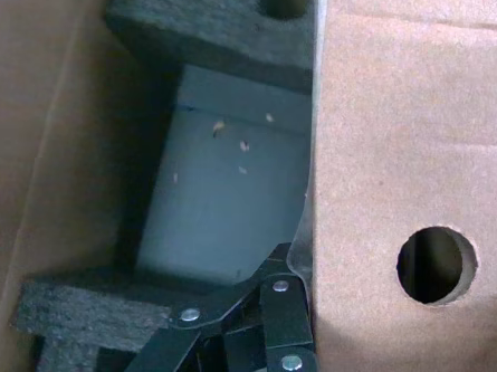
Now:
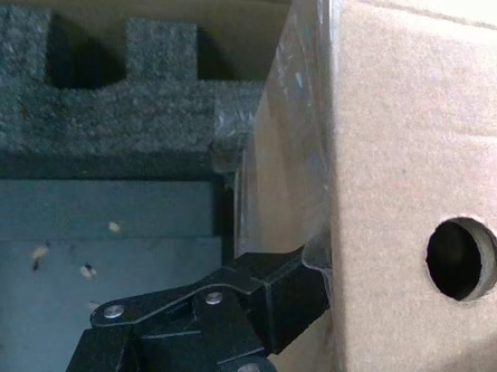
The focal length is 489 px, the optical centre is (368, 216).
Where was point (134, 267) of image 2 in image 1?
[274, 151]
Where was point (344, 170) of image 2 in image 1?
moved
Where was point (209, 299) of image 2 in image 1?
on the gripper
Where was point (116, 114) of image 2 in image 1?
[293, 39]
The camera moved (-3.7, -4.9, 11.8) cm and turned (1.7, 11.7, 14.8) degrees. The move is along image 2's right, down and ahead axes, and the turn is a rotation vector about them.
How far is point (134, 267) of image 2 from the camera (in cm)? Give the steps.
Same point in image 1: (274, 151)
Lens distortion: small
Without the rotation = (274, 151) rotated by (-1.7, -11.7, -14.8) degrees = (153, 203)
Shift in y = 203 − 267 = -64 px
Pixels from centre = 203 − 216 = -13 px
Depth = (focal length × move down − pixels from centre × move ahead) / shift = (489 × (-4.9) − (-13) × 11.8) / (-64) = (-2396.1 − (-153.4)) / (-64) = -2242.7 / (-64) = 35.0 cm
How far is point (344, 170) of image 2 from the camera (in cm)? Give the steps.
Same point in image 1: it moved, so can't triangulate
Depth ≈ 10.6 cm
